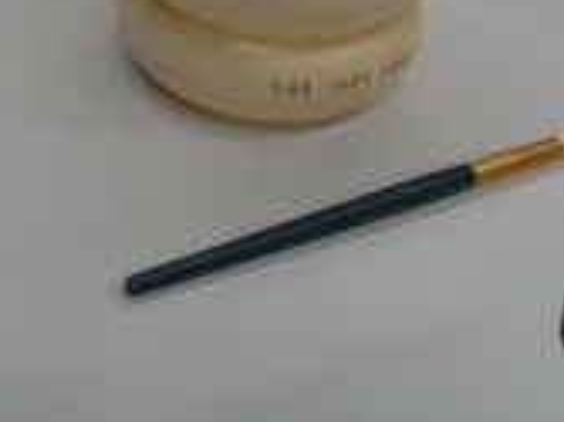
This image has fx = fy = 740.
Q1. How far from the camera would you say pixel <21, 187> is?
A) 38.9 centimetres
B) 20.3 centimetres
A1. B

Q2. Find the real distance, not the image one, between pixel <21, 187> and pixel <440, 227>.
A) 1.4 centimetres
B) 5.9 centimetres
C) 2.9 centimetres
D) 12.0 centimetres
A2. D

Q3. What distance is pixel <390, 278> from the camera at?
A) 44.8 centimetres
B) 20.4 centimetres
A3. B

Q4. How far is pixel <103, 150> from where the picture was taken?
A) 32.8 centimetres
B) 21.9 centimetres
C) 14.6 centimetres
A4. B

